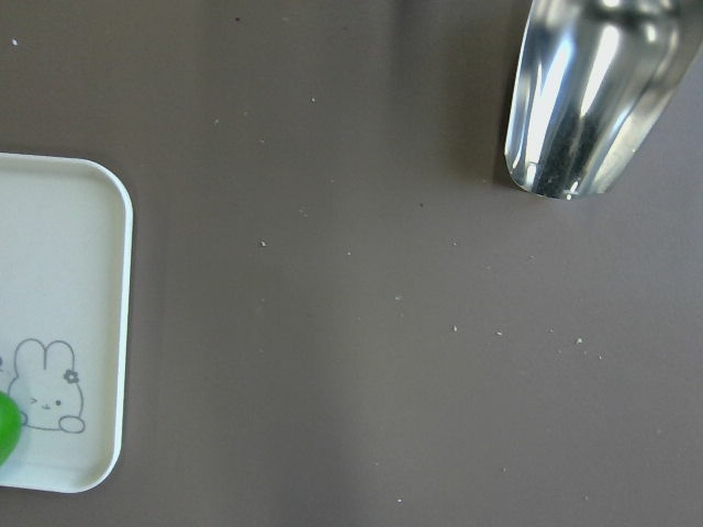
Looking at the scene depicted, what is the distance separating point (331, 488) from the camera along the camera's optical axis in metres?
0.344

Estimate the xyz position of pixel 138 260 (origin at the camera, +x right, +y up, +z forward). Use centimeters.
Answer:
(-14.3, 0.1, 33.9)

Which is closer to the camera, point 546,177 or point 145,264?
point 546,177

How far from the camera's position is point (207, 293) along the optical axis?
33.8 cm

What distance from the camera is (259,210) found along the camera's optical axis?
0.334 metres

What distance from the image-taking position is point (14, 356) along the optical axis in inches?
13.52

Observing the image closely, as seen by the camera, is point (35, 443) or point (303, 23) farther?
point (35, 443)

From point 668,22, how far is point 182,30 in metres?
0.294

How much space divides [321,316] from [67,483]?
208mm

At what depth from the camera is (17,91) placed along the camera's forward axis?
33.4 centimetres

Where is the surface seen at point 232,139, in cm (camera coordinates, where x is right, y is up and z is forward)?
(-7.9, 8.0, 33.1)

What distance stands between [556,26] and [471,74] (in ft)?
0.178

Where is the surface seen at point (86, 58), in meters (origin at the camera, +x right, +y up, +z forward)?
(-0.174, 0.133, 0.331)

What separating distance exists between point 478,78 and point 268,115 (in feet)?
0.448

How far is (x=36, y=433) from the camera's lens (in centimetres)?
34.6

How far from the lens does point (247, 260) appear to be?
13.23 inches

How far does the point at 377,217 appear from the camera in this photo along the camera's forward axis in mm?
331

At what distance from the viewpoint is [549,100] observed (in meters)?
0.300

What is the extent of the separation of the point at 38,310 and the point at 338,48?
264mm

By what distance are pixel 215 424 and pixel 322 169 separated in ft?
0.609
